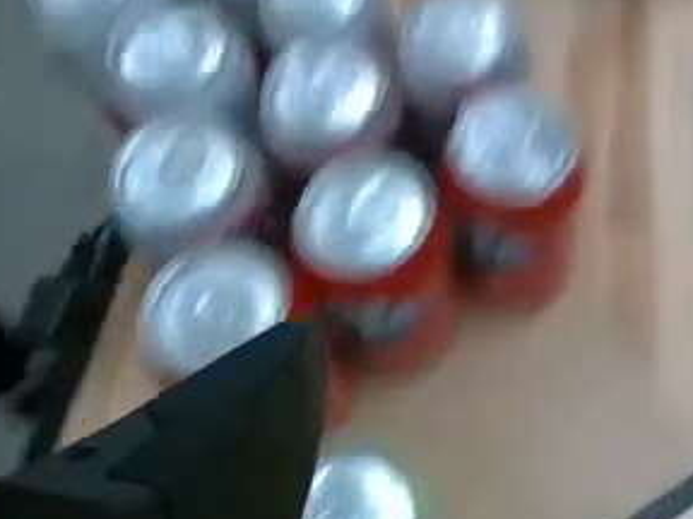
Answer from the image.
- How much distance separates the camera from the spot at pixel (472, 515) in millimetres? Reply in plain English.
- The spot at pixel (472, 515) has a depth from the camera of 367 millimeters.
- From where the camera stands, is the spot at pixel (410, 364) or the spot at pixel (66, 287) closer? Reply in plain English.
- The spot at pixel (410, 364) and the spot at pixel (66, 287) differ in depth, and the closer of them is the spot at pixel (410, 364).
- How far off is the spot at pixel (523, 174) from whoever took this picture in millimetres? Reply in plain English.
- In camera coordinates, the spot at pixel (523, 174) has a depth of 324 millimeters.
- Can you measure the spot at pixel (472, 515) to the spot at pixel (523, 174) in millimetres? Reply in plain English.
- Taking depth into account, the spot at pixel (472, 515) and the spot at pixel (523, 174) are 163 millimeters apart.
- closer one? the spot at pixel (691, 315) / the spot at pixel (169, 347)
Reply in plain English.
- Between the spot at pixel (691, 315) and the spot at pixel (169, 347), the one more in the foreground is the spot at pixel (169, 347).
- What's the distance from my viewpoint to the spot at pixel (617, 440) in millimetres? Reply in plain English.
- The distance between the camera and the spot at pixel (617, 440) comes out to 370 millimeters.
